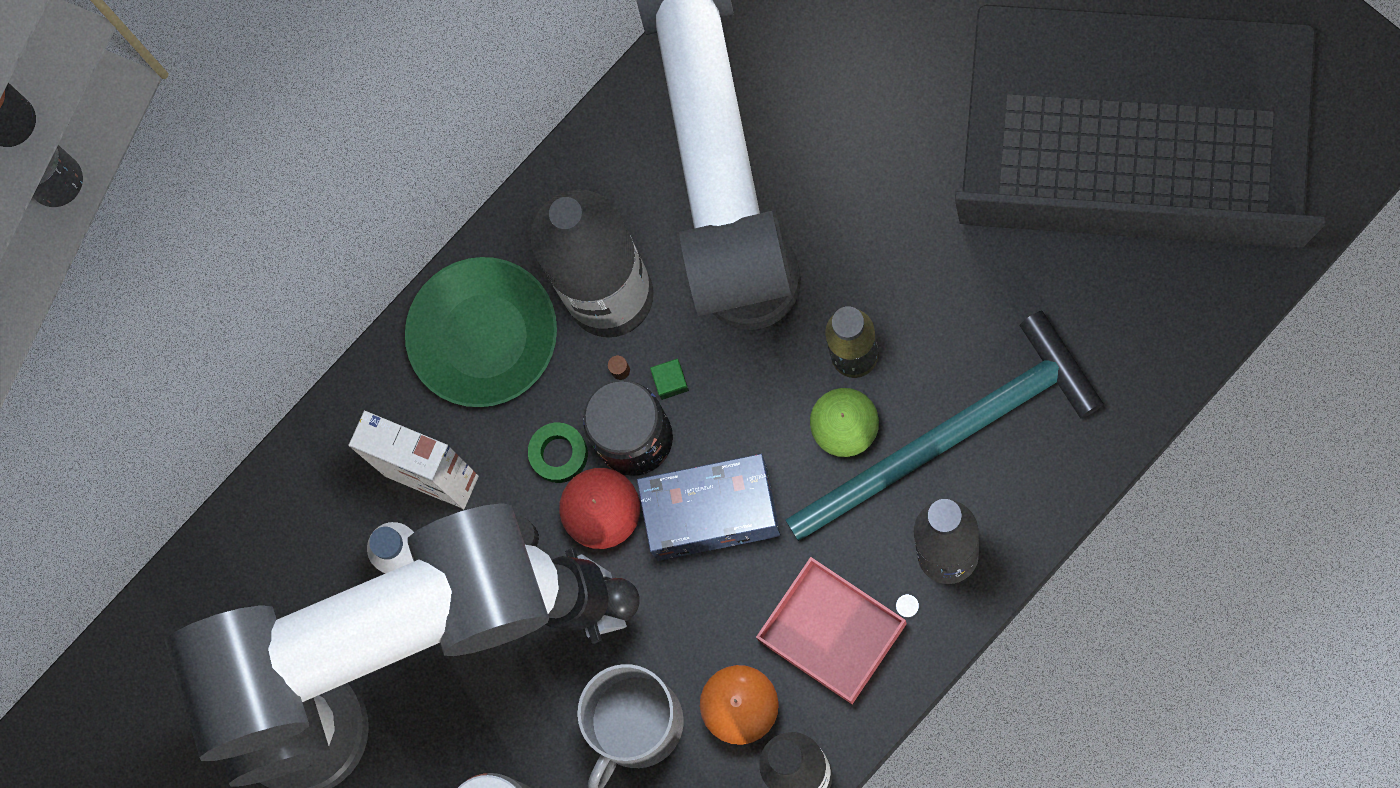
Input: How far does the plate at pixel 480,332 sit from the point at 1205,68?
Output: 2.5 feet.
Input: What's the camera's distance to the hammer at pixel 961,425?
Output: 9.1 feet.
Input: Depth of the plate at pixel 480,332 from the viewer?
Output: 9.4 feet.
